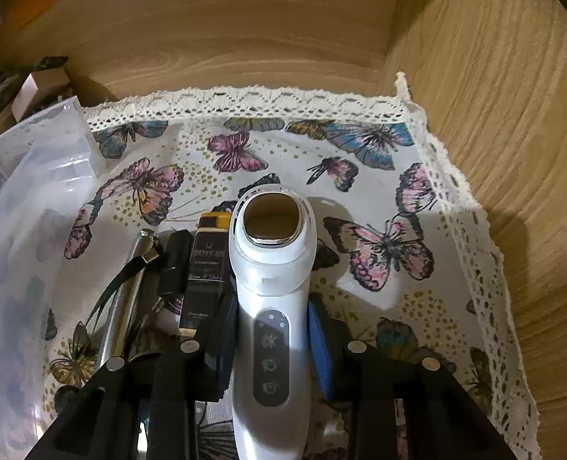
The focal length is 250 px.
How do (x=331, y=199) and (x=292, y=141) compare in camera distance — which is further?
(x=292, y=141)

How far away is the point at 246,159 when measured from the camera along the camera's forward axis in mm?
187

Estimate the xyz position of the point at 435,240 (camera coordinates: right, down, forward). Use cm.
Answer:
(10.8, 0.7, 15.4)

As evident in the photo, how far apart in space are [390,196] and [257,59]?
223mm

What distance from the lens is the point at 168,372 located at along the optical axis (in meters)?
0.060

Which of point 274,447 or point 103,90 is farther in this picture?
point 103,90

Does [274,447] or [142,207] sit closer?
[274,447]

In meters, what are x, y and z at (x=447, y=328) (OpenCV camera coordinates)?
(0.100, 0.058, 0.118)

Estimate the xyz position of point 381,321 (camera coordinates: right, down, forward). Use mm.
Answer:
(54, 50, 123)

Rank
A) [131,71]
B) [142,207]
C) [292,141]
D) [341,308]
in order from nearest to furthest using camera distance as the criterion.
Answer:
[341,308] → [142,207] → [292,141] → [131,71]

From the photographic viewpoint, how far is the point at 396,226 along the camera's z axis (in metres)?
0.160

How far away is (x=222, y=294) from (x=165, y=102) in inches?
8.09

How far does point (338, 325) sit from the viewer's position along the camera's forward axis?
91mm

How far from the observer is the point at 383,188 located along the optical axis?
179mm

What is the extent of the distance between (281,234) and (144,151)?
0.170 metres

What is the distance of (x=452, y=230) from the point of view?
5.93 inches

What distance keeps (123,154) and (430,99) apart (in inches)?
10.96

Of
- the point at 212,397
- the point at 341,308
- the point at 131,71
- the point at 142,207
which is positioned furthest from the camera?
the point at 131,71

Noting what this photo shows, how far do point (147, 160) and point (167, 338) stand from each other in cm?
14.8

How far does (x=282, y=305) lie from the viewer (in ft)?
0.332

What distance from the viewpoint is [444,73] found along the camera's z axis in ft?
0.457

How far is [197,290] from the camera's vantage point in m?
0.120

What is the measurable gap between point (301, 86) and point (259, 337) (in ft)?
0.965
